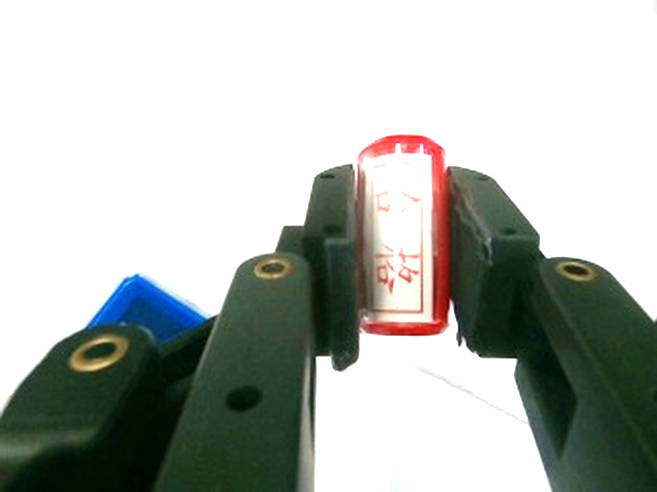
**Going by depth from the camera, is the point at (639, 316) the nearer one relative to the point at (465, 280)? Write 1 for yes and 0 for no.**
1

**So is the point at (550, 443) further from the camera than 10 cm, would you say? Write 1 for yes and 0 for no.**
0

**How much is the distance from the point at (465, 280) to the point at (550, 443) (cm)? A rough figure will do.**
4

